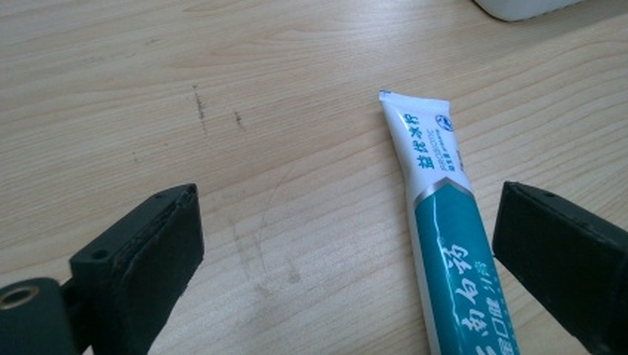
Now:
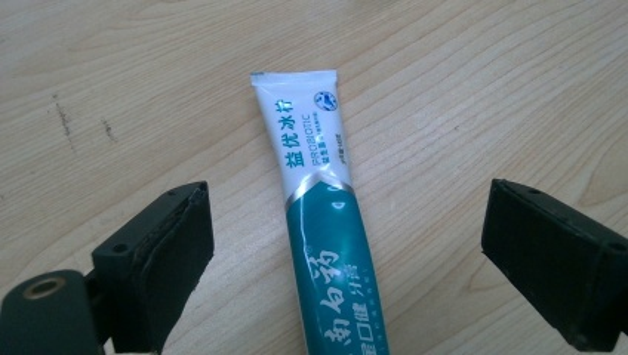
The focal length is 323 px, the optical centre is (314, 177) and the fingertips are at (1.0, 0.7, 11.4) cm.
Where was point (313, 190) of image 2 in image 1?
[443, 190]
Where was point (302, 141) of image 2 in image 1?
[429, 149]
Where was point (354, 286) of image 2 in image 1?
[486, 282]
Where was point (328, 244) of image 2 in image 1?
[458, 240]
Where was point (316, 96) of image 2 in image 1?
[436, 117]
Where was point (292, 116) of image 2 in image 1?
[419, 128]
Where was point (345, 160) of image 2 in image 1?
[465, 173]
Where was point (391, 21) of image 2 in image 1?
[494, 72]
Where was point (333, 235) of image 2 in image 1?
[462, 233]
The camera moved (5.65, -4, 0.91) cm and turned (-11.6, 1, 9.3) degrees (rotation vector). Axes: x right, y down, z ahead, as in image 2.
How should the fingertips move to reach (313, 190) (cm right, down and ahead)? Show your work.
Same point in image 1: (443, 190)
Lens distortion: small
Without the rotation = (443, 190) rotated by (11.6, -1, -9.3) degrees = (434, 104)
Shift in x = 434 - 313 = 121 px
Pixels from centre = 434 - 314 = 120 px
Depth = (focal length * move right - pixels from centre * move ahead) / shift = (323 * 5.65 - 120 * 0.91) / 121 = (1824.95 - 109.2) / 121 = 1715.75 / 121 = 14.2 cm
Right of the camera = (x - centre x) * depth / focal length = (313 - 314) * 14.2 / 323 = 0.0 cm
Down from the camera = (y - centre y) * depth / focal length = (190 - 177) * 14.2 / 323 = 0.6 cm
Offset = (right, down, depth) - fingertips = (0.0, 0.6, 14.2) - (1.0, 0.7, 11.4) = (-1.0, -0.1, 2.8) cm
If I closed now, would that point be between the fingertips? no
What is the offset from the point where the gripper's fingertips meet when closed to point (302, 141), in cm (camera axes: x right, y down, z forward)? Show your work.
Same point in image 1: (429, 149)
Lens distortion: small
Without the rotation = (429, 149) rotated by (11.6, -1, -9.3) degrees = (416, 63)
Shift in x = 416 - 302 = 114 px
Pixels from centre = 416 - 314 = 102 px
Depth = (focal length * move right - pixels from centre * move ahead) / shift = (323 * 5.65 - 102 * 0.91) / 114 = (1824.95 - 92.82) / 114 = 1732.13 / 114 = 15.2 cm
Right of the camera = (x - centre x) * depth / focal length = (302 - 314) * 15.2 / 323 = -0.6 cm
Down from the camera = (y - centre y) * depth / focal length = (141 - 177) * 15.2 / 323 = -1.7 cm
Offset = (right, down, depth) - fingertips = (-0.6, -1.7, 15.2) - (1.0, 0.7, 11.4) = (-1.6, -2.4, 3.8) cm
If I closed now, would that point be between the fingertips? no
